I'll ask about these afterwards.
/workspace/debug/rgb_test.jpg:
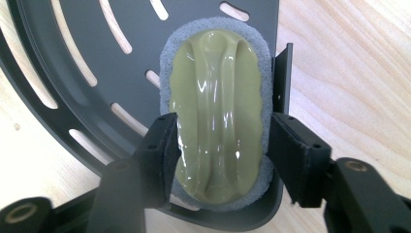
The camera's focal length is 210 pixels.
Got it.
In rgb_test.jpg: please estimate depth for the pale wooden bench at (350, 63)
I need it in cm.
16.4 centimetres, roughly.
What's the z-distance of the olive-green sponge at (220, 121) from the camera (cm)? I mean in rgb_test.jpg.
Estimated at 10.4 centimetres.
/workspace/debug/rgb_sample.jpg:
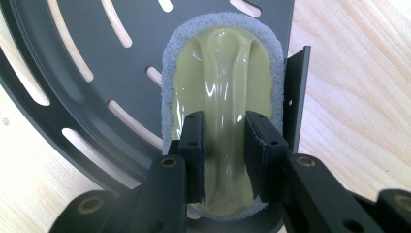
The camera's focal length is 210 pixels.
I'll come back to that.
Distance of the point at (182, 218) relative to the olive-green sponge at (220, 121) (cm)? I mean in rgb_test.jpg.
Straight line: 7.1 centimetres.
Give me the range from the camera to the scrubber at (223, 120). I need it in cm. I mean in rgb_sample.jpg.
Depth: 9.4 centimetres.
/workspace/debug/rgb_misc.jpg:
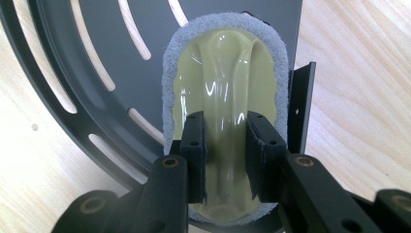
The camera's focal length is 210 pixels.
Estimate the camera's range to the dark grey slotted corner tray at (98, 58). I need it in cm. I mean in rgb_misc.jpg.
17.8 centimetres from the camera.
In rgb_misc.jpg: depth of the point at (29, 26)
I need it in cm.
Around 17.7 centimetres.
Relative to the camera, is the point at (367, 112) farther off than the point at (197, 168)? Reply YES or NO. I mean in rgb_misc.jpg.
YES
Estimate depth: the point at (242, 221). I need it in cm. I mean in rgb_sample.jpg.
Maybe 12.7 centimetres.
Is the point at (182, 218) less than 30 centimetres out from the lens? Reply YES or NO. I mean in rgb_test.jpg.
YES
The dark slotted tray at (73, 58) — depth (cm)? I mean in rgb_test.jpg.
Close to 17.7 centimetres.
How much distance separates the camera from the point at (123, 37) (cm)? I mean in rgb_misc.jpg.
Roughly 17.5 centimetres.
